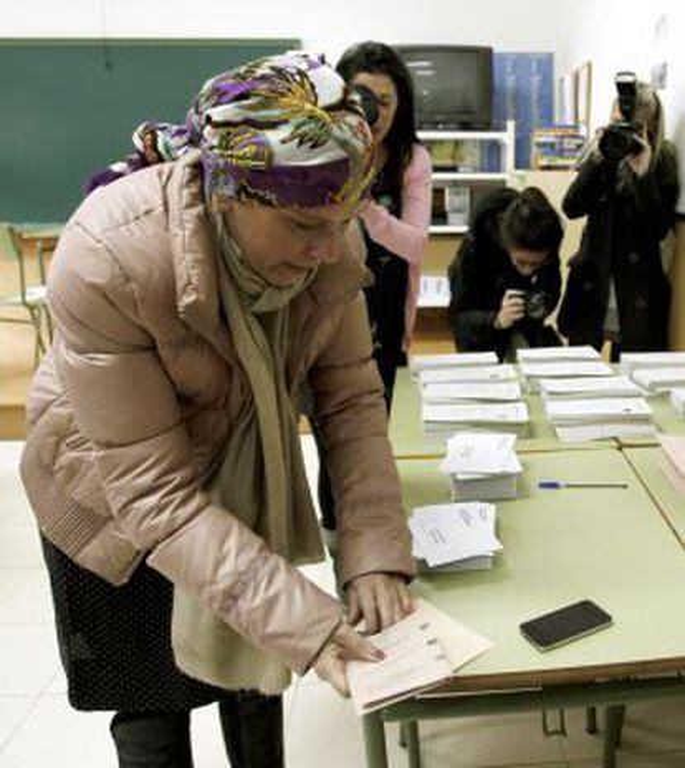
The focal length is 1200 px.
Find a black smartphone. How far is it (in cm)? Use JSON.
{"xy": [565, 624], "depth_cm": 162.7}
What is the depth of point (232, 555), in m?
1.549
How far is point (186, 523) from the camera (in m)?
1.558
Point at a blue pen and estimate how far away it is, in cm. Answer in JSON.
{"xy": [578, 484], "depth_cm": 196.0}
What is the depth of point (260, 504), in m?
1.669
